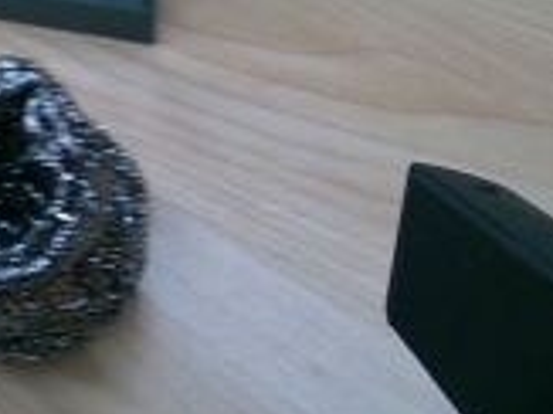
point [466, 113] z distance from camera: 22.2 cm
relative depth point [150, 161] wrt point [208, 374]: 3.2 cm
point [25, 161] vs point [408, 86] farther: point [408, 86]
camera range to point [388, 130]: 21.5 cm
camera range to point [361, 86]: 22.3 cm
